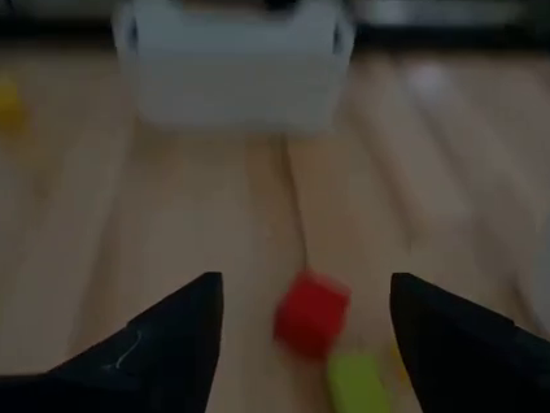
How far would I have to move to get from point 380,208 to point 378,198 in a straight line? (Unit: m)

0.012 meters

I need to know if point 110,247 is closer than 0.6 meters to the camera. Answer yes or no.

yes

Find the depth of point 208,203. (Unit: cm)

31.4 centimeters

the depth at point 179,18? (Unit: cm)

43.0 centimeters

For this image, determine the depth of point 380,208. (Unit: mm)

320 millimeters

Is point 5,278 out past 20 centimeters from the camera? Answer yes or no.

yes

